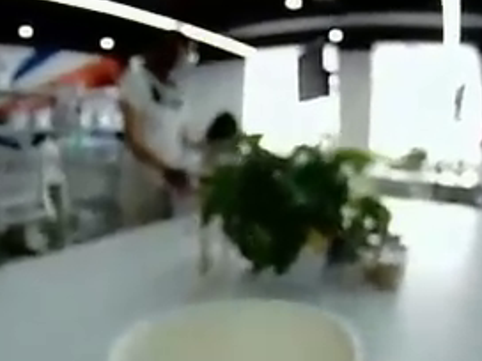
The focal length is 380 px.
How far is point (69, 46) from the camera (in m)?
5.006
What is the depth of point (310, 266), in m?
0.743
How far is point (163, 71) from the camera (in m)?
1.554
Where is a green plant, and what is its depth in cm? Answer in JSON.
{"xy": [272, 202], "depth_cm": 65.0}
